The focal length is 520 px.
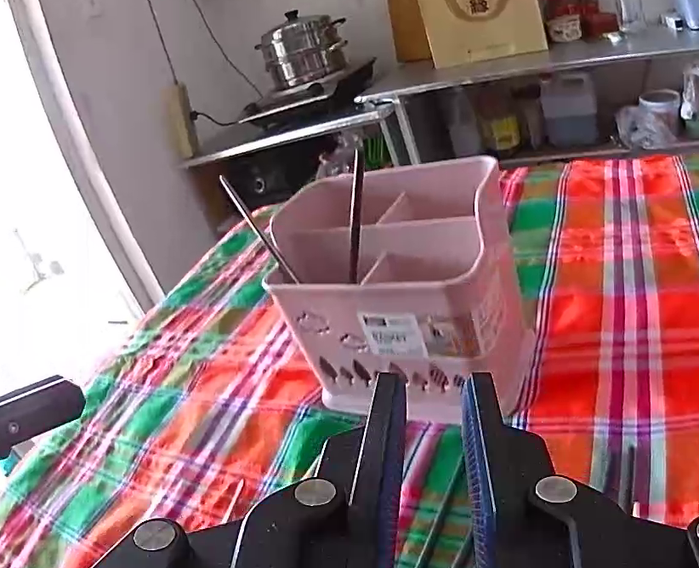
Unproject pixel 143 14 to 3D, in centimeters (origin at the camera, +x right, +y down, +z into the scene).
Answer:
(-67.1, -81.2, 138.5)

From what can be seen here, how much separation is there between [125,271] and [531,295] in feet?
4.538

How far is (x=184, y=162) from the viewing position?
1.565 metres

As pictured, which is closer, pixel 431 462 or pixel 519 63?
pixel 431 462

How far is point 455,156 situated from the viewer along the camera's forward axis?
1.555 m

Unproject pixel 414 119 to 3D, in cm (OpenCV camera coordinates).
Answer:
(16.2, -42.6, 130.3)

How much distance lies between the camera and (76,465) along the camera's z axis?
42.2cm

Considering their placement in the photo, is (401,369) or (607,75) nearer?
(401,369)

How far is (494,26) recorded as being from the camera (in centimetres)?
119.4

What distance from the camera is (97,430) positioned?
456 mm

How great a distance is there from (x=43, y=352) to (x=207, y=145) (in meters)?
1.797

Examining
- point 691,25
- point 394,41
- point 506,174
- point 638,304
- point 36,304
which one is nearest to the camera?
point 638,304

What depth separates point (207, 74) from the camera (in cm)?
163.0

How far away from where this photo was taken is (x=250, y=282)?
603 millimetres

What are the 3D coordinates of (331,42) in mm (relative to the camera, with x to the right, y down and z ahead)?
(-70, -696, 1412)

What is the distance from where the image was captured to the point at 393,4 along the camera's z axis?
146.8 cm

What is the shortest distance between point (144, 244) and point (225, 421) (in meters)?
1.220

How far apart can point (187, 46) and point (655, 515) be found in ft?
5.759

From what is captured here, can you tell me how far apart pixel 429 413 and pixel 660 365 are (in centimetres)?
15.5

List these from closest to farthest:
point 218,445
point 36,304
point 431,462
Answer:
1. point 431,462
2. point 218,445
3. point 36,304

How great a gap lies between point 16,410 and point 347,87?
134.5cm

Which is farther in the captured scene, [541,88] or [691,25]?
[541,88]

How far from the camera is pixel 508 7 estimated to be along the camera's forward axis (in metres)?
1.152
